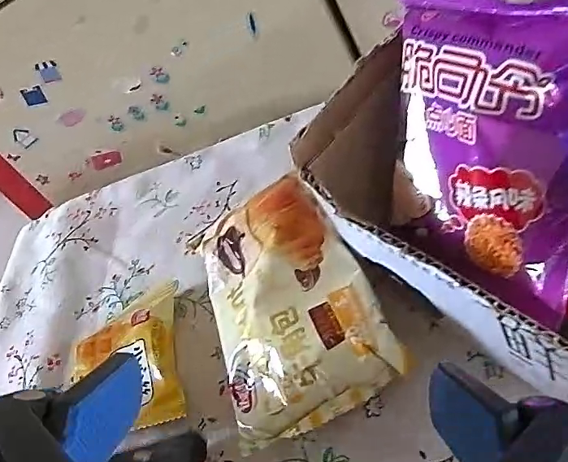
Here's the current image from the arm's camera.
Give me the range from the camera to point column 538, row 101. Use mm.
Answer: 167
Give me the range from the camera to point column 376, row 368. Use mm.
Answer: 219
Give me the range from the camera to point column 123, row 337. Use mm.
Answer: 299
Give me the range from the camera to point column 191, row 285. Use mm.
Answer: 327
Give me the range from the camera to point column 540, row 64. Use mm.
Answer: 162
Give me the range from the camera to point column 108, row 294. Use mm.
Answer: 350
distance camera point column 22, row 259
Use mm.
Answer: 416
